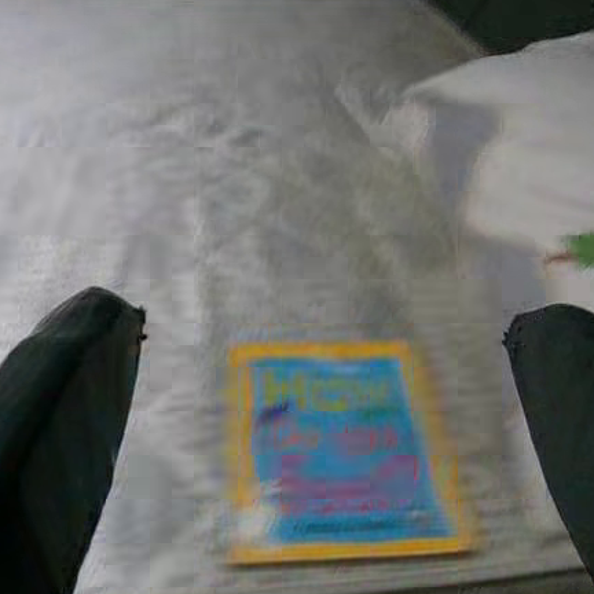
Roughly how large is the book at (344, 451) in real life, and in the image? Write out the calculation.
Real size ~ 16.4 cm
Endpoints: (227, 454), (441, 450)
Size in pixels = sqrt((441 - 227)**2 + (454 - 450)**2) = 214 px
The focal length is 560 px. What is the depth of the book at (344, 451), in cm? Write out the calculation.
Distance = focal length * real size / size in pixels = 560 * 16.4 / 214 = 42.9 cm
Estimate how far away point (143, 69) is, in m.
0.97
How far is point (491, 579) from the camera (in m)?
0.37
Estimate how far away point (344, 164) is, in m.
0.77
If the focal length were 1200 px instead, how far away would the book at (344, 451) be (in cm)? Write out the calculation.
Distance = focal length * real size / size in pixels = 1200 * 16.4 / 214 = 92.0 cm
